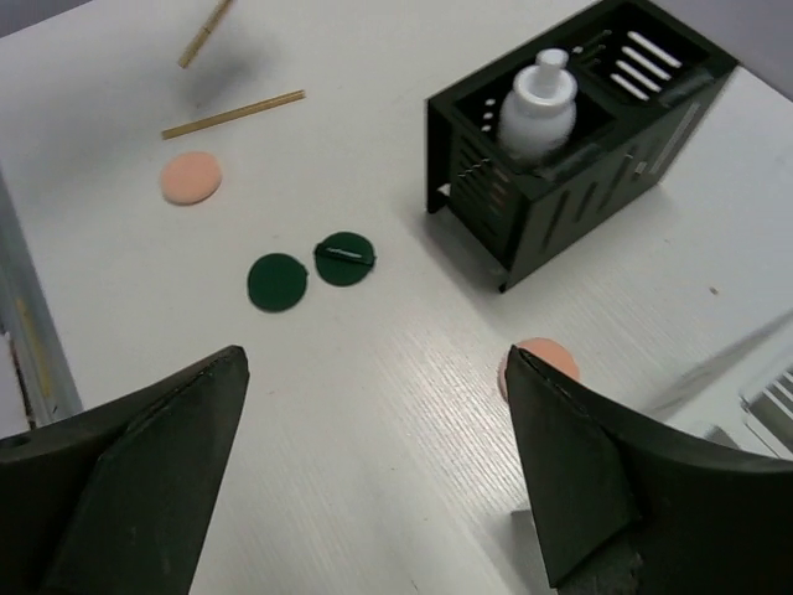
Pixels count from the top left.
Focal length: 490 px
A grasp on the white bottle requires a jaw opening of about 44 mm.
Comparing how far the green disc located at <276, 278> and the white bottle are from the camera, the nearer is the white bottle.
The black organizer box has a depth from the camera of 317 mm.
